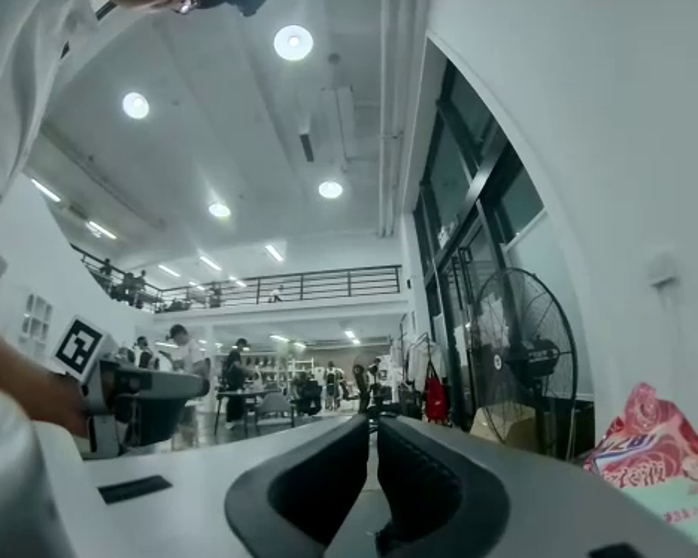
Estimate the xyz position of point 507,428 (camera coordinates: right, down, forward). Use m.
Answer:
(0.889, 0.846, 0.936)

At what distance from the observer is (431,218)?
4.393 m

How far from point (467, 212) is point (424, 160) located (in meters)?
2.506

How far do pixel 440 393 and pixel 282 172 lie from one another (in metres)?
5.913

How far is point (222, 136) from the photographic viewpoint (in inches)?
177.74

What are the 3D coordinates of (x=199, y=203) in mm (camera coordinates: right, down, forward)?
(-4458, -2276, 6138)

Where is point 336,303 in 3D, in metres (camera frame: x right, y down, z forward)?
(-0.364, 0.691, 6.381)

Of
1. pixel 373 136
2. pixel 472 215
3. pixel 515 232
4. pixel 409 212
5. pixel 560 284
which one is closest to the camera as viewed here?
pixel 560 284

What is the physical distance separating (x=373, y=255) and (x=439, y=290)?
346.0 cm

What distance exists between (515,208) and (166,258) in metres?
10.262

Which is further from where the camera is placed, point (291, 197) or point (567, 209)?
point (291, 197)

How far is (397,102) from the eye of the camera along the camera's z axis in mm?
3326

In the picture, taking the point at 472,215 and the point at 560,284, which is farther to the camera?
the point at 472,215

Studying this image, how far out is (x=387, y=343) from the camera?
6.320 metres

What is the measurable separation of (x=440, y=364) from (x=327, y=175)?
5.012 m

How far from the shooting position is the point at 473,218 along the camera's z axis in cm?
238.6

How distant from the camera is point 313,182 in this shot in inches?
227.30

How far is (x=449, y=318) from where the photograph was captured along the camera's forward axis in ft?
11.400

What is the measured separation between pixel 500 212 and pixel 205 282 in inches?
326.80

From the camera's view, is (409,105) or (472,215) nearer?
(472,215)

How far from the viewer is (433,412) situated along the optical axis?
2788 mm

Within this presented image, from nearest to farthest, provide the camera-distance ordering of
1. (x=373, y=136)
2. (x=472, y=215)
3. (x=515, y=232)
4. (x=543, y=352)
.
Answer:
(x=543, y=352), (x=515, y=232), (x=472, y=215), (x=373, y=136)

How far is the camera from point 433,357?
341.1cm
